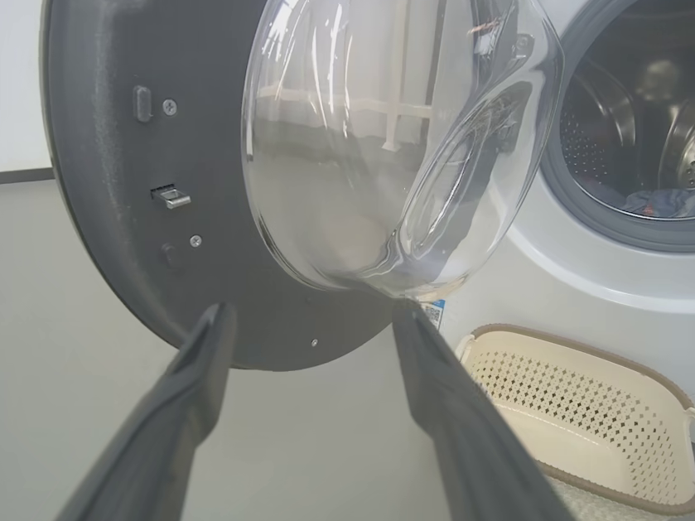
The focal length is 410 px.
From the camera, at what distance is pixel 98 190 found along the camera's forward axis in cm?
19.2

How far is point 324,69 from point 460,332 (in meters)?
0.53

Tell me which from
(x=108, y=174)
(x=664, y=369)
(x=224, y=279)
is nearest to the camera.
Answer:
(x=108, y=174)

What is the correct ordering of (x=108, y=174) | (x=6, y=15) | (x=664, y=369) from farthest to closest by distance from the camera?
(x=6, y=15) > (x=664, y=369) > (x=108, y=174)

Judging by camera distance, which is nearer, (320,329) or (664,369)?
(320,329)

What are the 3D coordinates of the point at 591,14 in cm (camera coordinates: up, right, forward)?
(25.1, 24.9, 40.9)

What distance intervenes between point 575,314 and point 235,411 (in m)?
0.50

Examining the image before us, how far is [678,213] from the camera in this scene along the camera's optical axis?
0.47 meters

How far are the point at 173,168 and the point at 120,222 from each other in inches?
1.50

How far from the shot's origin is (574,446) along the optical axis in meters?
0.60

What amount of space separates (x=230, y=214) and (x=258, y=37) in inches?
3.98

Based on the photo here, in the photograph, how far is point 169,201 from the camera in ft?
0.67

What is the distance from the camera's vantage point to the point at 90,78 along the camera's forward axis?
6.55 inches

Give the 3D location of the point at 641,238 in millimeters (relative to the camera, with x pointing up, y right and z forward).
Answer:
(26, 353, 504)

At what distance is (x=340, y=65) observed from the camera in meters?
0.23

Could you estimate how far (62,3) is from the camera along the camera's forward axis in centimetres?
15.2

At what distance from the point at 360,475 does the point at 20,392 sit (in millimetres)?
539

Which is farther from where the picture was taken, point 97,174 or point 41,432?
point 41,432

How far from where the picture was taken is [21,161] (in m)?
1.19

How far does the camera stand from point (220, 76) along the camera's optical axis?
20.6 cm

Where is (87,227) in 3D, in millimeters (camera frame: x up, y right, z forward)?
(17, -136, 206)

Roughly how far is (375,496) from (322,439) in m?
0.10

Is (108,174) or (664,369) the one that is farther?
(664,369)
